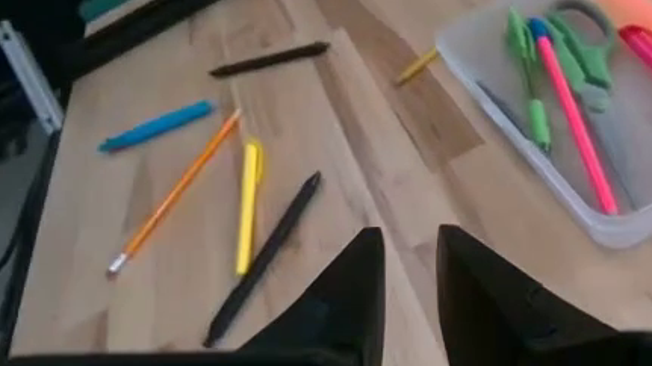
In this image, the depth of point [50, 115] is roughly 0.641 m.
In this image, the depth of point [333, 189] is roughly 0.367 m.
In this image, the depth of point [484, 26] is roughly 0.370 m.
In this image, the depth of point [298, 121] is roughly 0.434 m.
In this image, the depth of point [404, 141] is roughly 0.366 m.
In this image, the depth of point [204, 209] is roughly 0.416 m.
